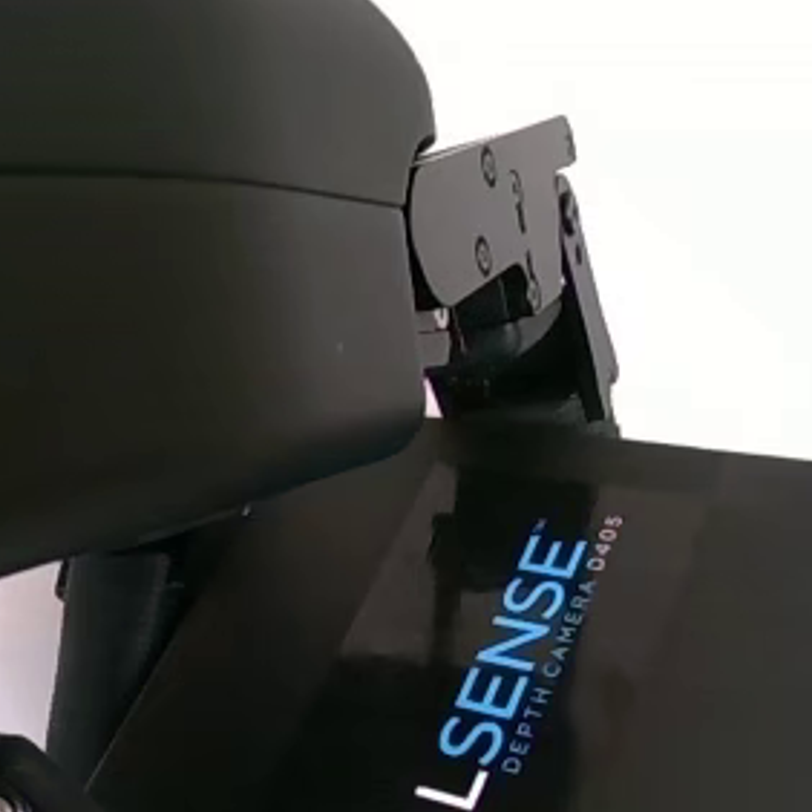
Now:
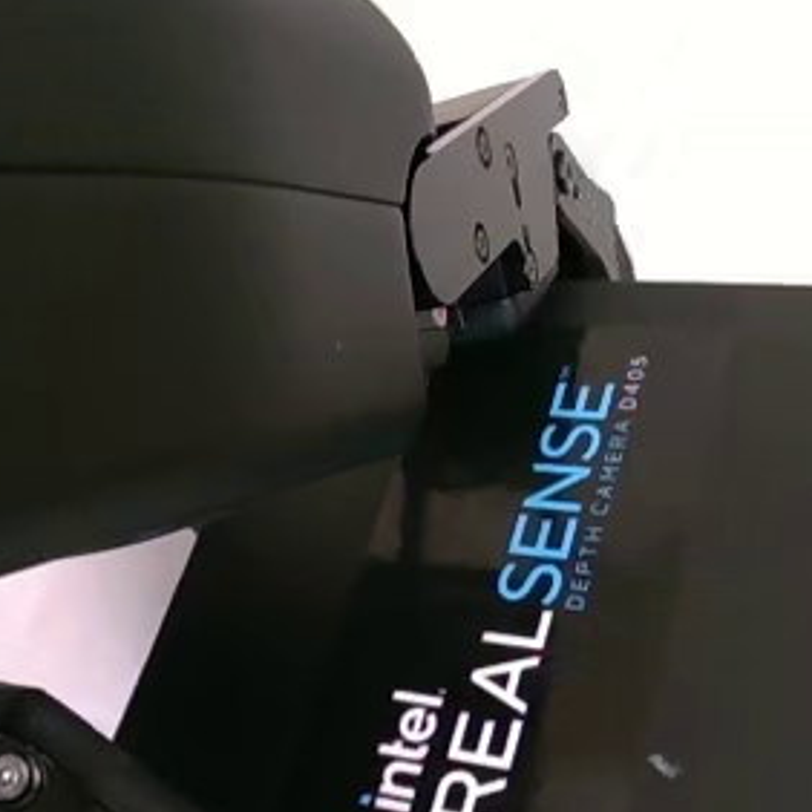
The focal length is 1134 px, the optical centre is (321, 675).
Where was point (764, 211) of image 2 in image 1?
[729, 348]
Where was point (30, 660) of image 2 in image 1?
out of view
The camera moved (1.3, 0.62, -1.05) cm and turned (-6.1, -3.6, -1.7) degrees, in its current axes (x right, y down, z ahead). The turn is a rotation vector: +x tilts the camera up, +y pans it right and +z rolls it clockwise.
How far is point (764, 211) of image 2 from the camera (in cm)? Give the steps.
Match in image 1: (729, 348)
Lens distortion: small
Without the rotation = (729, 348) rotated by (6.1, 3.6, 1.7) degrees = (841, 216)
Parallax in x = 841 - 764 = 77 px
Pixels from centre = 841 - 321 = 520 px
Depth = (focal length × move right - pixels from centre × move ahead) / parallax = (1134 × 1.3 - 520 × (-1.05)) / 77 = (1474.2 - (-546)) / 77 = 2020.2 / 77 = 26.2 cm
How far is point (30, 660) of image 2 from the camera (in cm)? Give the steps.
Match in image 1: out of view, so can't triangulate
Estimated depth ≈ 24.7 cm
